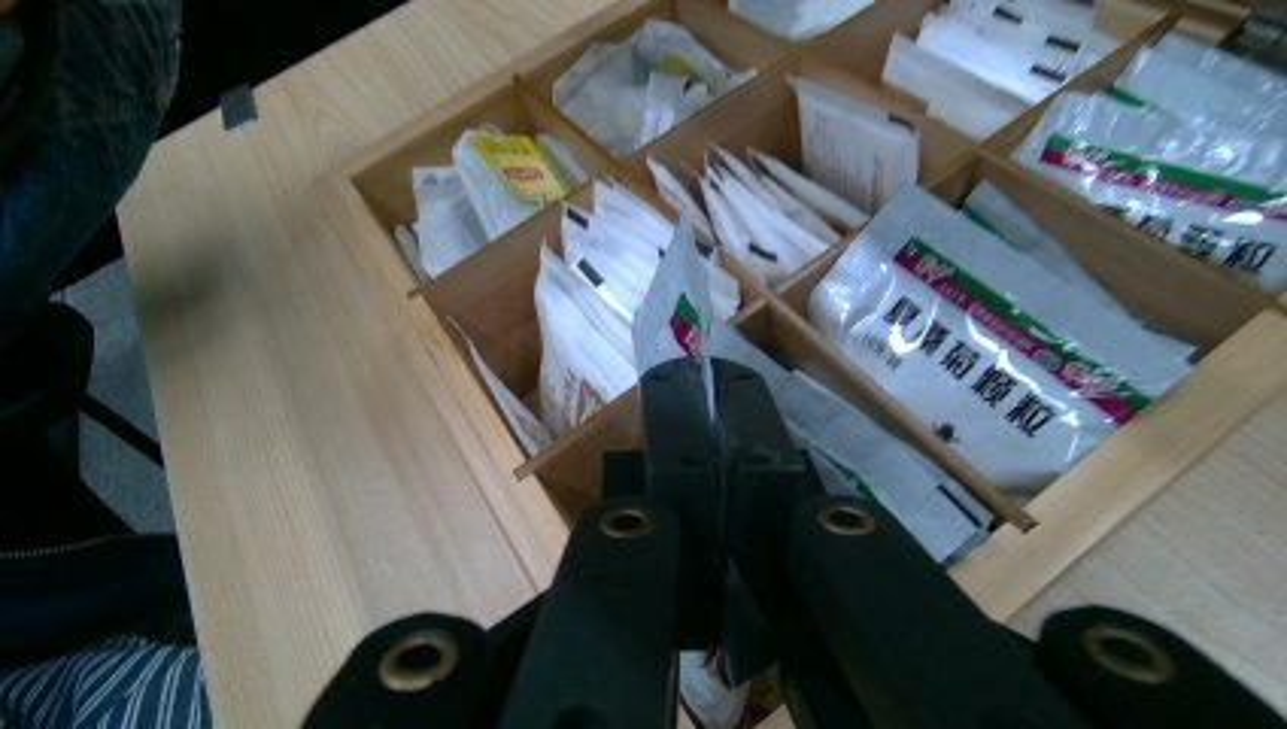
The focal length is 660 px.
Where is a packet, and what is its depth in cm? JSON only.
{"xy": [1021, 369], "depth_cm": 13.2}
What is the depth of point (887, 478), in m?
0.124
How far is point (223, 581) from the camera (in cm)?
23.2
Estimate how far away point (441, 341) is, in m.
0.170
